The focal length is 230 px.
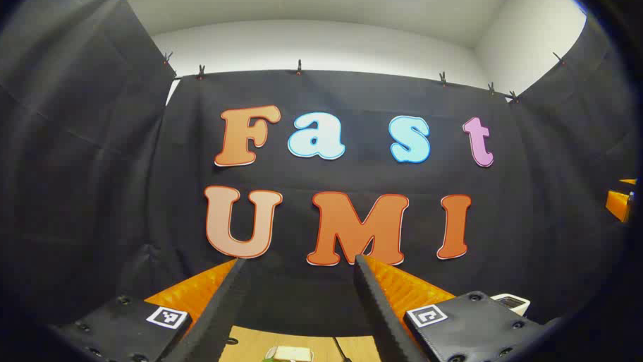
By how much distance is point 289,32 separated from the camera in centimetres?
174.1

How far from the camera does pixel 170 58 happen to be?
0.924 m

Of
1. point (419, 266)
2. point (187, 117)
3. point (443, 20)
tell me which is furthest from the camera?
point (443, 20)

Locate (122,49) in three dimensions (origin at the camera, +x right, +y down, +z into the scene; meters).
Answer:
(-0.792, -0.584, 0.475)

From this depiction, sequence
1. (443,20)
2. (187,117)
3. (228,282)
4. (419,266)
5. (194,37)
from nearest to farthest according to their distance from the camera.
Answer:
1. (228,282)
2. (419,266)
3. (187,117)
4. (443,20)
5. (194,37)

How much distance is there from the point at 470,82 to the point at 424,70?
23.16 inches

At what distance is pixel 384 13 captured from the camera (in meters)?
1.566

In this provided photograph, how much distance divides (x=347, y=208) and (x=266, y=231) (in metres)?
0.314

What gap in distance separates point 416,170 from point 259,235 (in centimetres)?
68.2

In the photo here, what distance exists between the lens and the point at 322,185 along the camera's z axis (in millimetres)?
865

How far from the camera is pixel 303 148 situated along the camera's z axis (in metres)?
0.924

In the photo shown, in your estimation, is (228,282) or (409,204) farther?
(409,204)

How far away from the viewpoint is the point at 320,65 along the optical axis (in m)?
1.105

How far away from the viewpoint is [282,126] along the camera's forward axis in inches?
37.97

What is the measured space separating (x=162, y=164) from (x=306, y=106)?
759 millimetres

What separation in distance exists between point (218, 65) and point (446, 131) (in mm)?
1959

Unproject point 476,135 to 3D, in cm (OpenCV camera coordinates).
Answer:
(77.3, -22.2, 90.2)

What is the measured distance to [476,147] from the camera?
2.905ft

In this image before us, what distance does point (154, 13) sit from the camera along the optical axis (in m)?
1.265

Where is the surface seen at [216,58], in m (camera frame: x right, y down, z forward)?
(-0.985, -1.309, 1.677)

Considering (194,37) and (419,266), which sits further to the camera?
(194,37)

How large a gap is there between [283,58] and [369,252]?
186.5 centimetres

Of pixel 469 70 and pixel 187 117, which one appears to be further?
pixel 469 70
